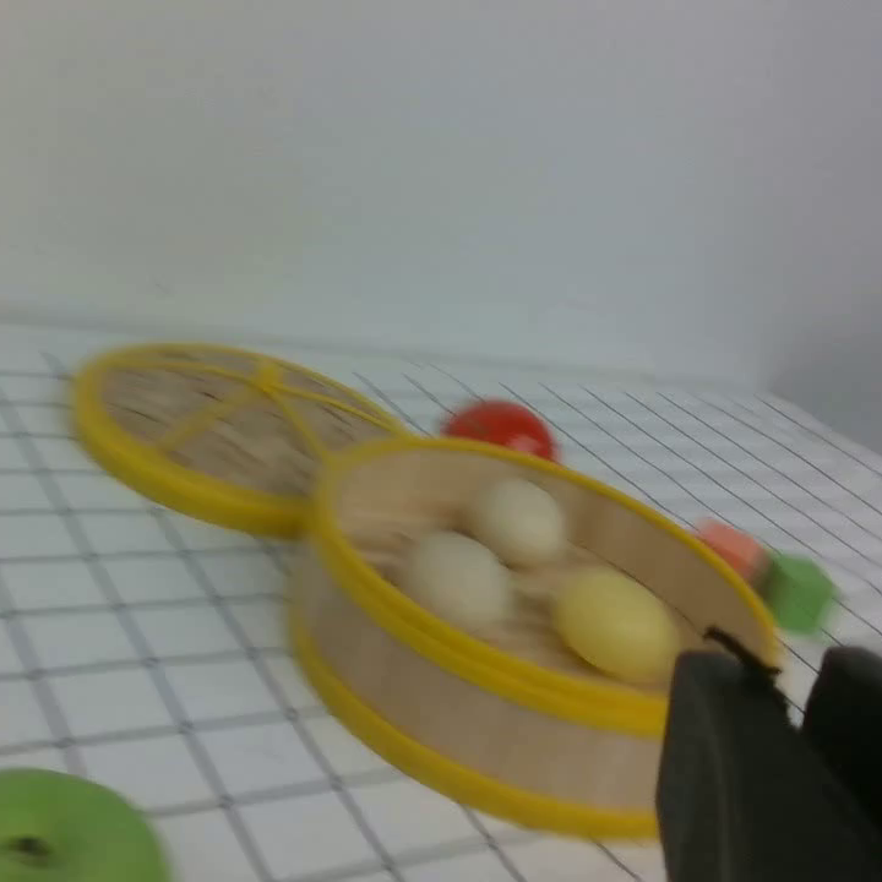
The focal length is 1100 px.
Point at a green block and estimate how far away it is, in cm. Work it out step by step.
Location: (801, 589)
Endpoints: (789, 629), (807, 558)
Span in pixels = √((807 - 789)² + (629 - 558)²) = 73 px
Real span ≈ 4.3 cm
Distance = focal length · real span / span in pixels = 1100 · 4.3 / 73 = 64.8 cm
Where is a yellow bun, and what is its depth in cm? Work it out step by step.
Location: (616, 629)
Endpoints: (593, 665), (644, 588)
Span in pixels = √((644 - 593)² + (665 - 588)²) = 92 px
Real span ≈ 4.4 cm
Distance = focal length · real span / span in pixels = 1100 · 4.4 / 92 = 52.6 cm
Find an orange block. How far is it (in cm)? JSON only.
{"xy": [752, 553], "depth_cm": 67.0}
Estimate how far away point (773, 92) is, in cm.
94.5
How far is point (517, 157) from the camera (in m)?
0.86
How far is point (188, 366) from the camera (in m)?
0.67
